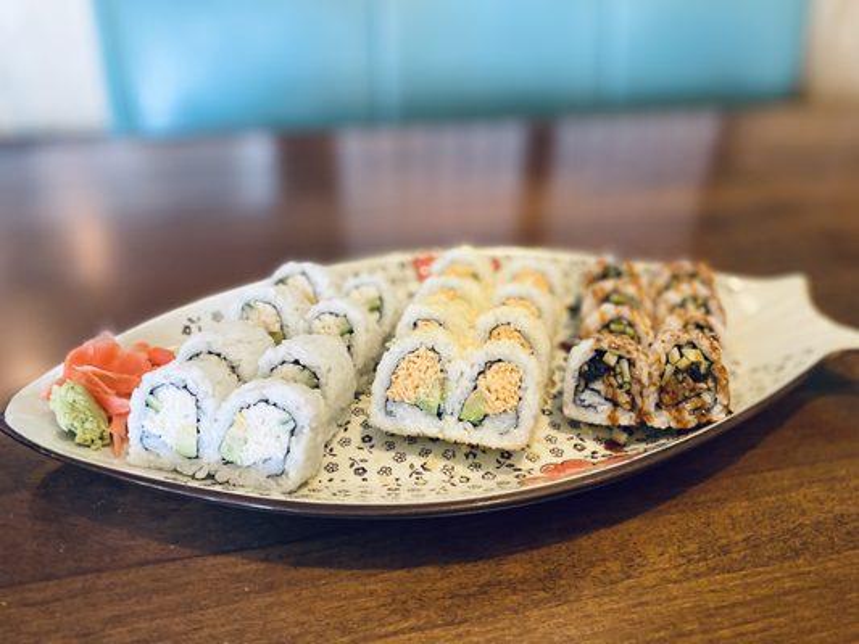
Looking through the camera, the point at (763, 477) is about 51.6 centimeters away.
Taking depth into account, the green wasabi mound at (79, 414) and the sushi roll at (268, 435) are 7.8 centimeters apart.
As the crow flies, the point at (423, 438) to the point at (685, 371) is 11.7 centimeters.
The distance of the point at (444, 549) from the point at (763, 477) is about 14.4 centimeters.
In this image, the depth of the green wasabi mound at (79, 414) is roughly 49.2 centimeters.
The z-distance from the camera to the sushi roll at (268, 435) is 48.2 centimeters.
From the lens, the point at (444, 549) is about 47.3 centimeters away.
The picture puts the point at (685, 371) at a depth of 52.3 centimeters.
